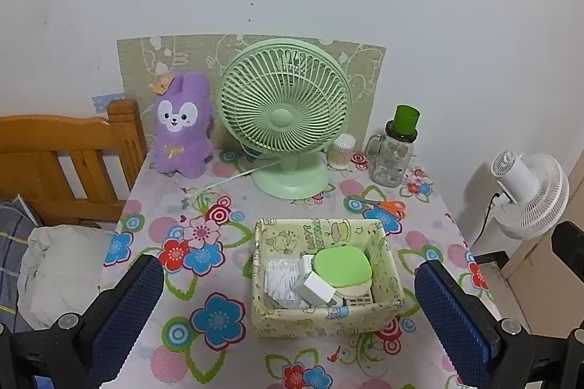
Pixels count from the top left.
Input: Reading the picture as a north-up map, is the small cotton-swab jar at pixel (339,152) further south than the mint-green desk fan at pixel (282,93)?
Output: yes
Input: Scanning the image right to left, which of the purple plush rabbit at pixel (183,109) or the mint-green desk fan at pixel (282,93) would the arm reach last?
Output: the purple plush rabbit
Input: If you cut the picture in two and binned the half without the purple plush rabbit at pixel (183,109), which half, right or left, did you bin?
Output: right
